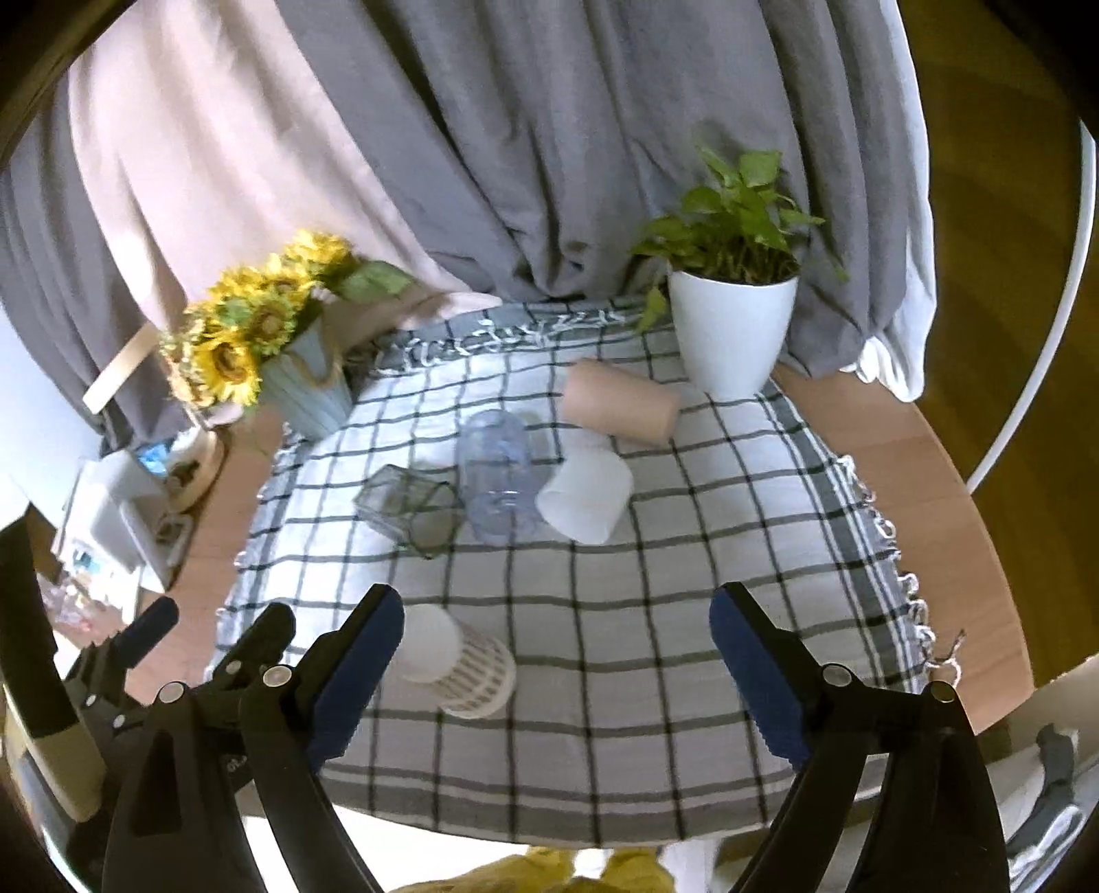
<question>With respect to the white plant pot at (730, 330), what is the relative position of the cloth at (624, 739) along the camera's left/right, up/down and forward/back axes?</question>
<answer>123 mm left, 331 mm down, 117 mm back</answer>
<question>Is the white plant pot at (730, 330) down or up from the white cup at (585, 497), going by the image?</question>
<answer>up</answer>
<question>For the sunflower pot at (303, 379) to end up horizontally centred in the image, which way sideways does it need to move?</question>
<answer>right</answer>
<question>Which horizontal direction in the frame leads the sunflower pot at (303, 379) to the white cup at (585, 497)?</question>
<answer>right</answer>
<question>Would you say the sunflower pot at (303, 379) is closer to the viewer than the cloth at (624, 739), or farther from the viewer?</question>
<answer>farther</answer>
